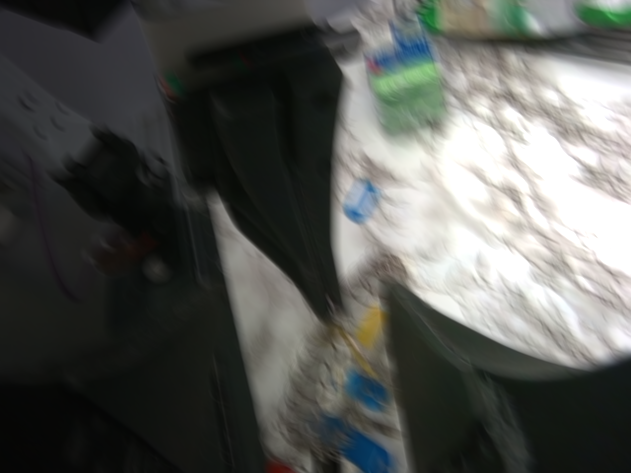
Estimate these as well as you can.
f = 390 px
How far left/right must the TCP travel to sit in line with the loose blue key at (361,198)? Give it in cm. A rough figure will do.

Right by 6 centimetres

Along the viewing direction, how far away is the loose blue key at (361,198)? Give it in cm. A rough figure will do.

43 centimetres

